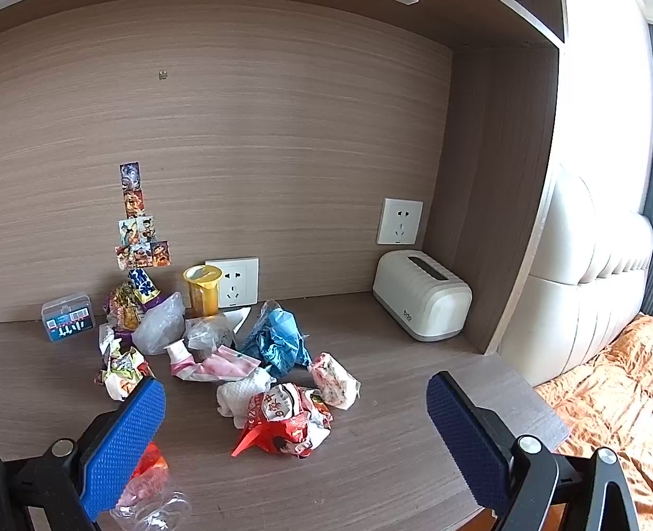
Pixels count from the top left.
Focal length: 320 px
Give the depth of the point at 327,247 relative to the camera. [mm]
About 549 mm.
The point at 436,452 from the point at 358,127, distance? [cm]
46.3 cm or so.
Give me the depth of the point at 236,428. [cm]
The point at 236,428 sits about 30.7 cm away.
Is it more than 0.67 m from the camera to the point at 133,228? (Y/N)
N
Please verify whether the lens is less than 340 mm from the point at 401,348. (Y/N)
N
